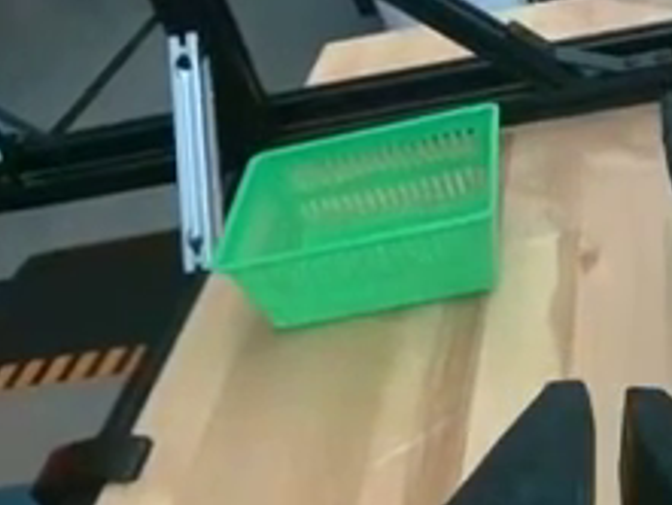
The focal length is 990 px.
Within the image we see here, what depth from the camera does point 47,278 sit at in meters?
2.44

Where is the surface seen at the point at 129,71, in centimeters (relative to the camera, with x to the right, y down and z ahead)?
(-65.8, -59.7, 343.1)

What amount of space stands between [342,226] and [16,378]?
167.1 centimetres

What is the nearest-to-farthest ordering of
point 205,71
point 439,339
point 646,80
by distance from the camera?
point 439,339 < point 646,80 < point 205,71

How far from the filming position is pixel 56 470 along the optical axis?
1.721 ft

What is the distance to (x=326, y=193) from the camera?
0.61 m

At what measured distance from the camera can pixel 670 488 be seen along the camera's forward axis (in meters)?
0.08

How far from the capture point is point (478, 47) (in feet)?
2.06

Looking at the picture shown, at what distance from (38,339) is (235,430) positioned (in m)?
1.80

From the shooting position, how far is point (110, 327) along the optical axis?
85.01 inches

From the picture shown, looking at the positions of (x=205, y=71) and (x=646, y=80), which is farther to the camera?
(x=205, y=71)

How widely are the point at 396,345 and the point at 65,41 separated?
3398mm

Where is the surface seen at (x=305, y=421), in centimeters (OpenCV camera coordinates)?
(-1.3, 8.3, 49.4)

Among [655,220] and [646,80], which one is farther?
[646,80]

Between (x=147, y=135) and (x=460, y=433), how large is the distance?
425 mm

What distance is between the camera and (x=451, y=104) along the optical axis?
0.67 meters

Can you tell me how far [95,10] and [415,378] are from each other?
141.03 inches

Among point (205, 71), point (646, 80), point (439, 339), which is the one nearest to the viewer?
point (439, 339)

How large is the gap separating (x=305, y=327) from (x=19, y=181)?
1.145 feet

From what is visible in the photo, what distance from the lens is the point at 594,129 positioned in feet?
2.01

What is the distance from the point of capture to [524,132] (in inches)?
25.14

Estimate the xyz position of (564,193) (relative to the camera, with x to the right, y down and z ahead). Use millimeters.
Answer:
(135, -35, 569)
